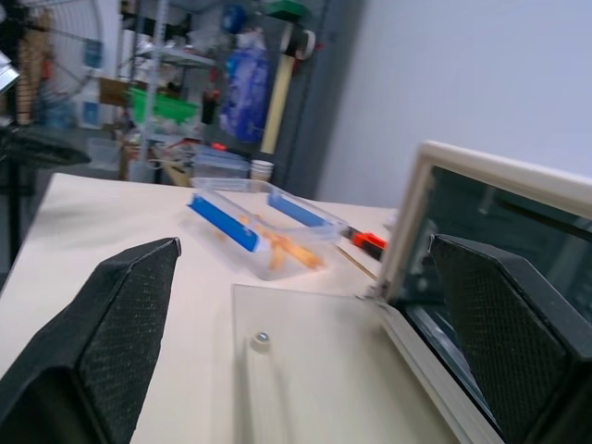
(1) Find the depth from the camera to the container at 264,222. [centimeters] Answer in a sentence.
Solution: Measured from the camera, the container at 264,222 is 41.3cm away.
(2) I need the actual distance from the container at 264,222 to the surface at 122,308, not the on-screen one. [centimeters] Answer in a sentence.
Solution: The actual distance between the container at 264,222 and the surface at 122,308 is close to 34.6cm.
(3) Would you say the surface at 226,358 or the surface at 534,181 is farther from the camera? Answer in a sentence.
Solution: Given the surface at 226,358 and the surface at 534,181, the farther one from the lens is the surface at 226,358.
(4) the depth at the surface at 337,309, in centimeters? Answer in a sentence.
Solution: The distance between the lens and the surface at 337,309 is 39.6cm.
